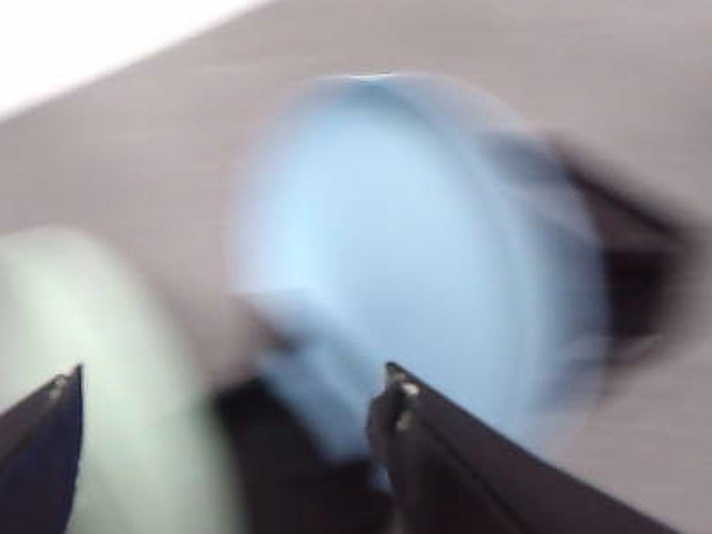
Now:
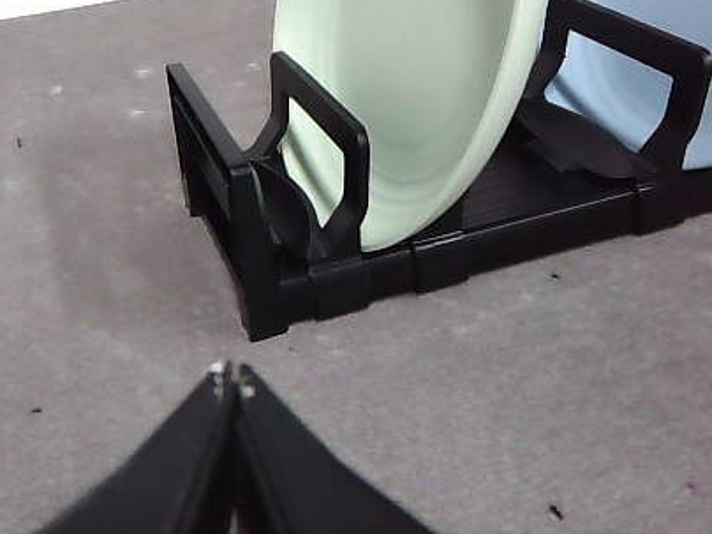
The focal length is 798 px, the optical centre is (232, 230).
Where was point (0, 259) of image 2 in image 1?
out of view
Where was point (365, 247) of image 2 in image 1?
out of view
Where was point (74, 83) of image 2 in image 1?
out of view
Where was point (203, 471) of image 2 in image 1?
on the gripper
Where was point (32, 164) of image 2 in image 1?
out of view
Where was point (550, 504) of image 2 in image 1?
out of view
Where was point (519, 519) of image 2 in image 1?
out of view
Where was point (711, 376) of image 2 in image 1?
out of view
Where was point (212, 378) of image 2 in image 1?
on the gripper
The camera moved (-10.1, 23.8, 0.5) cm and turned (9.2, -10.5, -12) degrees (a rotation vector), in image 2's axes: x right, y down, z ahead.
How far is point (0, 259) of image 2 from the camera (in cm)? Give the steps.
Match in image 1: out of view, so can't triangulate
Depth by eye ≈ 40.4 cm
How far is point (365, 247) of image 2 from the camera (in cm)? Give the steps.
Match in image 1: out of view, so can't triangulate
Depth by eye ≈ 33.2 cm
